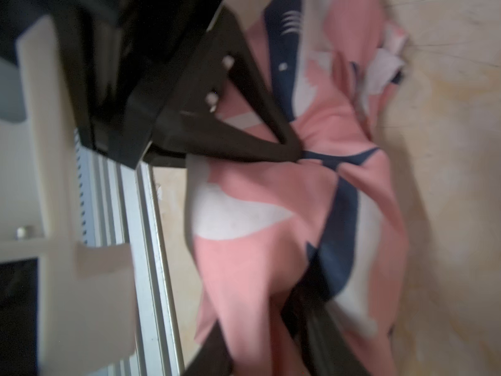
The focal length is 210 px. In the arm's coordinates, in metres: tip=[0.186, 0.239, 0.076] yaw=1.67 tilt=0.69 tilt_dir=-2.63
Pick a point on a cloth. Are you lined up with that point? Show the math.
Cloth: at (271, 217)
Going straight down, the gripper lands at: (299, 271)
Gap right in the picture: about 0.007 m (as if seen from straight overhead; perspective puts the point's pixel left of the landing spot)
Gap up in the picture: about 0.037 m
Picture right, in the arm's axes = (cos(yaw), sin(yaw)) = (cos(1.67), sin(1.67)) = (-0.099, 0.995)
Picture up, in the arm's axes = (-sin(yaw), cos(yaw)) = (-0.995, -0.099)
Move = gap right * picture right + gap up * picture up = 0.007 * (-0.099, 0.995) + 0.037 * (-0.995, -0.099) = (-0.038, 0.003) m
Goal = tip + move = (0.186, 0.239) + (-0.038, 0.003) = (0.148, 0.242) m
Length of the move = sqrt((-0.038)^2 + 0.003^2) = 0.038 m
Lined up (within 0.02 m)? 0.038 >= 0.02, so no
